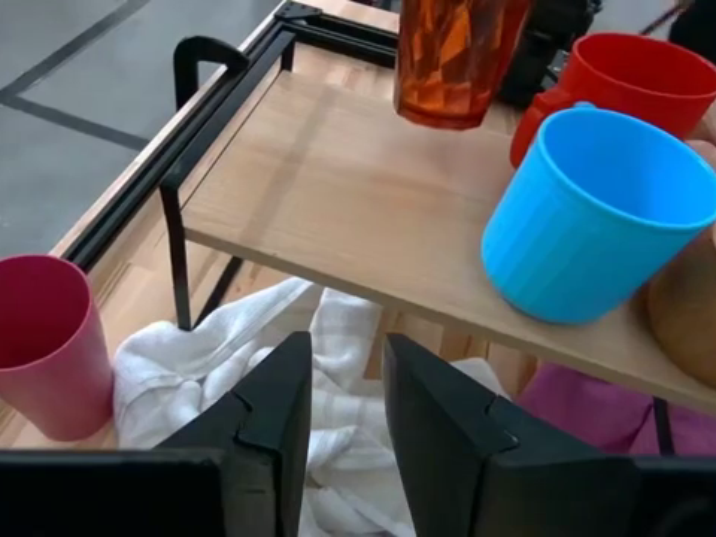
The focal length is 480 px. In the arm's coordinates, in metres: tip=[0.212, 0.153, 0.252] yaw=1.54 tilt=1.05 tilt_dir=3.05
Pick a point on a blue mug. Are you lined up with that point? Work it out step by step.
Blue mug: pixel (581, 270)
Spot straight below the gripper: (306, 502)
Gap right in the picture ≈ 0.128 m
Gap up in the picture ≈ 0.094 m
Picture right, in the arm's axes = (cos(yaw), sin(yaw)) = (cos(1.54), sin(1.54)) = (0.031, 1.000)
Picture up, in the arm's axes = (-sin(yaw), cos(yaw)) = (-1.000, 0.031)
Move = gap right * picture right + gap up * picture up = 0.128 * (0.031, 1.000) + 0.094 * (-1.000, 0.031) = (-0.090, 0.131) m
New position = tip + move = (0.212, 0.153) + (-0.090, 0.131) = (0.122, 0.284) m
Length of the move = sqrt((-0.090)^2 + 0.131^2) = 0.159 m
Lined up (within 0.02 m)? 0.159 >= 0.02, so no
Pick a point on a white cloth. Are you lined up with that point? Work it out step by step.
White cloth: pixel (179, 367)
Spot straight below the gripper: (306, 502)
Gap right in the picture ≈ -0.087 m
Gap up in the picture ≈ 0.125 m
Picture right, in the arm's axes = (cos(yaw), sin(yaw)) = (cos(1.54), sin(1.54)) = (0.031, 1.000)
Picture up, in the arm's axes = (-sin(yaw), cos(yaw)) = (-1.000, 0.031)
Move = gap right * picture right + gap up * picture up = -0.087 * (0.031, 1.000) + 0.125 * (-1.000, 0.031) = (-0.128, -0.083) m
New position = tip + move = (0.212, 0.153) + (-0.128, -0.083) = (0.084, 0.070) m
Length of the move = sqrt((-0.128)^2 + (-0.083)^2) = 0.153 m
Lined up (within 0.02 m)? 0.153 >= 0.02, so no
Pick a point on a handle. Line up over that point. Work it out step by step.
Handle: pixel (554, 99)
Spot straight below the gripper: (306, 502)
Gap right in the picture ≈ 0.139 m
Gap up in the picture ≈ 0.204 m
Picture right, in the arm's axes = (cos(yaw), sin(yaw)) = (cos(1.54), sin(1.54)) = (0.031, 1.000)
Picture up, in the arm's axes = (-sin(yaw), cos(yaw)) = (-1.000, 0.031)
Move = gap right * picture right + gap up * picture up = 0.139 * (0.031, 1.000) + 0.204 * (-1.000, 0.031) = (-0.200, 0.145) m
New position = tip + move = (0.212, 0.153) + (-0.200, 0.145) = (0.012, 0.298) m
Length of the move = sqrt((-0.200)^2 + 0.145^2) = 0.247 m
Lined up already (within 0.02 m)? 0.247 >= 0.02, so no
